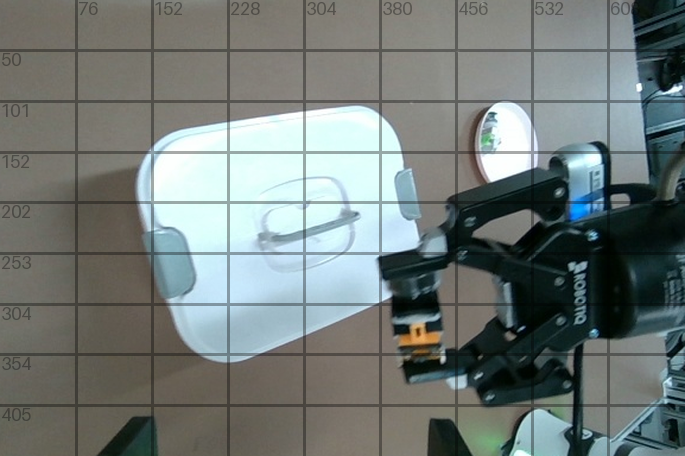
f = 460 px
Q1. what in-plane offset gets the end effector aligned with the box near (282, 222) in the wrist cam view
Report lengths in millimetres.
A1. 32 to the left / 84 up

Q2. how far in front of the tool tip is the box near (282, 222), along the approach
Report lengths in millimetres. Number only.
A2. 341

